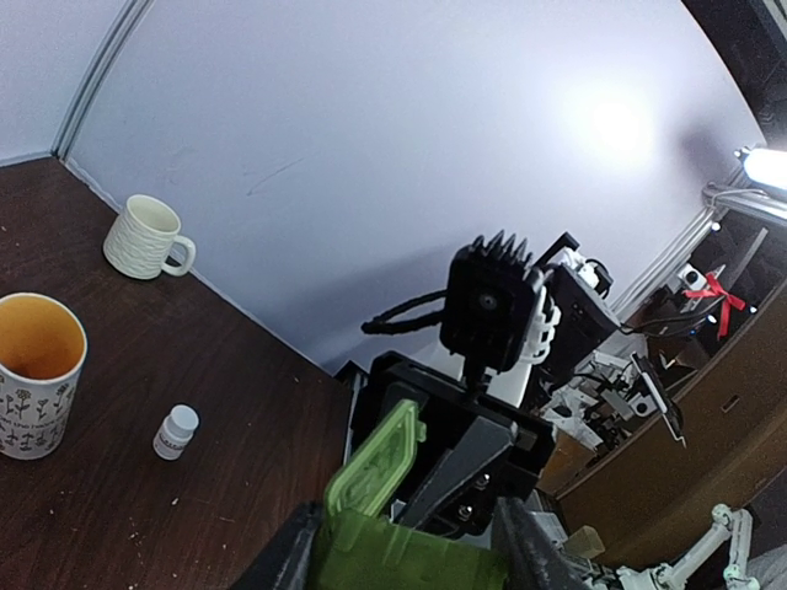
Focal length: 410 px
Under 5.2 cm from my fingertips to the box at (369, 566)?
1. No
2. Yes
2

